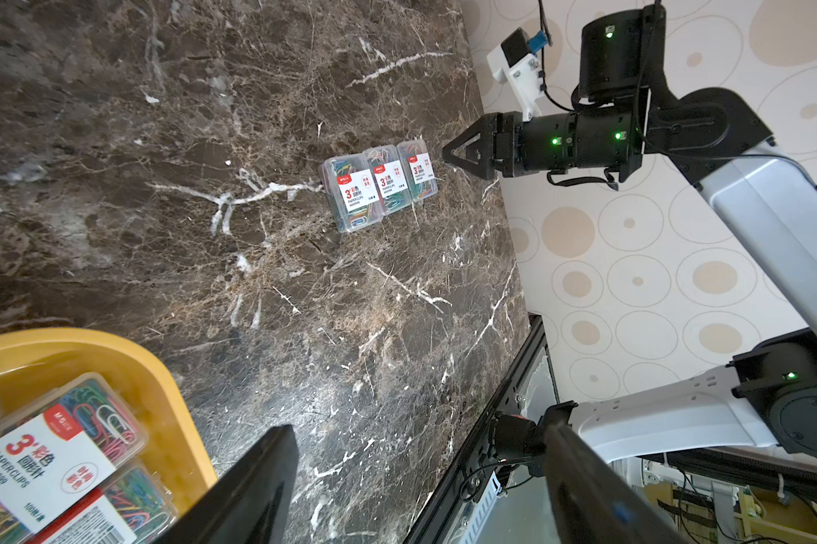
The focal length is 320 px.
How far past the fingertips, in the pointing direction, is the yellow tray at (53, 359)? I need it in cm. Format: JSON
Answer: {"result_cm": 6.9}
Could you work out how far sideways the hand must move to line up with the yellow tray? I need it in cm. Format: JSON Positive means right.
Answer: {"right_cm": -20.0}
